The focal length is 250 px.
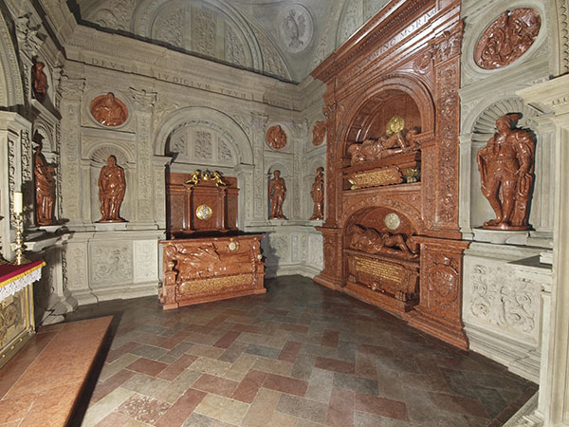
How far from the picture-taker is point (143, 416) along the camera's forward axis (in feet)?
6.75

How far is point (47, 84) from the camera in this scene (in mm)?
4117

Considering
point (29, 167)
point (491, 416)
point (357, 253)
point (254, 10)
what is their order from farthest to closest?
point (254, 10), point (357, 253), point (29, 167), point (491, 416)

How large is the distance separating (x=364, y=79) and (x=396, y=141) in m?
1.51

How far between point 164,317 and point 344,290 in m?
3.41

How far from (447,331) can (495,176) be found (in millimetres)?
2047

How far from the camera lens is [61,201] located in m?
4.46

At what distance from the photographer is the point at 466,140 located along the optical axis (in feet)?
10.7

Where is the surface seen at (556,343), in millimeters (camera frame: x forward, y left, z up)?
(1656, -1820, -873)

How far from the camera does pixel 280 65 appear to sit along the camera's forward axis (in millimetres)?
6703

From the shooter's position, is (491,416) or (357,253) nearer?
(491,416)

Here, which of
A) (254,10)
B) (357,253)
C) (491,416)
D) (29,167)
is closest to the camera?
(491,416)

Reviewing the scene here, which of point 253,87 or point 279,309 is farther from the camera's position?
point 253,87

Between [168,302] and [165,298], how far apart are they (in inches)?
3.3

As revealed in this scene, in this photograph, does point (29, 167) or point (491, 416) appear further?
point (29, 167)

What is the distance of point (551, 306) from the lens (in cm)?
166

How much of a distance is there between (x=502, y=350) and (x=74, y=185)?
6904mm

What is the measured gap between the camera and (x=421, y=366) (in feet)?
8.85

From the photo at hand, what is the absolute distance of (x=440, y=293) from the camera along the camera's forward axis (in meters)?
3.48

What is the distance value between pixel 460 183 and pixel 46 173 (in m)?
6.21

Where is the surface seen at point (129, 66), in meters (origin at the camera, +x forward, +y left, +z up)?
(4.95, 3.11, 2.93)

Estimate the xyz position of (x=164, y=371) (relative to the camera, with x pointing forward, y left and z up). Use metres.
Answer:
(2.62, 1.27, -1.67)

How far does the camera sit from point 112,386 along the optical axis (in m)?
2.40
